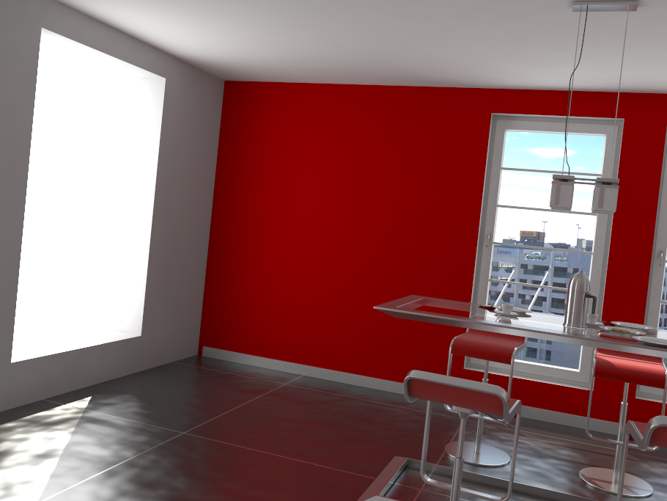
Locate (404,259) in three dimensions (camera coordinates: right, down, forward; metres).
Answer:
(0.61, 0.07, 5.51)

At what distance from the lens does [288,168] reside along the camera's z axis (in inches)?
231

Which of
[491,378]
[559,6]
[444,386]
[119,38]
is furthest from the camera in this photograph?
[491,378]

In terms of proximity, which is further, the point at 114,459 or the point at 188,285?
the point at 188,285

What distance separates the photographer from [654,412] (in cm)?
484

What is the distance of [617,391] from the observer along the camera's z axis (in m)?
4.93

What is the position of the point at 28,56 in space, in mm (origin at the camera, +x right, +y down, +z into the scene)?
(-1857, -1185, 3982)

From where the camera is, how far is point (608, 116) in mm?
4938

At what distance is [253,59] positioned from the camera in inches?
202

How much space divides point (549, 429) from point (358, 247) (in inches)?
83.1

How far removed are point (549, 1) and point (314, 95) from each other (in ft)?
9.40

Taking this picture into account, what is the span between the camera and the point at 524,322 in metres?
3.15

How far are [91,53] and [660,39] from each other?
3.71m

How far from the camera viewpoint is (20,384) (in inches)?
167

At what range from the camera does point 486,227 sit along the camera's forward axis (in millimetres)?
5372

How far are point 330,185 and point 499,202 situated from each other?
146 centimetres

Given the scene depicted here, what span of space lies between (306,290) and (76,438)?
249 centimetres

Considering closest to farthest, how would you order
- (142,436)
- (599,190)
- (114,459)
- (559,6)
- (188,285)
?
(599,190) → (559,6) → (114,459) → (142,436) → (188,285)

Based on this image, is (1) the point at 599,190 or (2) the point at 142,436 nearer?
(1) the point at 599,190

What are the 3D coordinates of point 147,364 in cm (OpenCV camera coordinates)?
(-155, 96, 549)

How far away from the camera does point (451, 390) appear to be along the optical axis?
2.47m

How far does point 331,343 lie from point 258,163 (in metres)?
1.77

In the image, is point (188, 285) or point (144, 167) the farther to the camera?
point (188, 285)
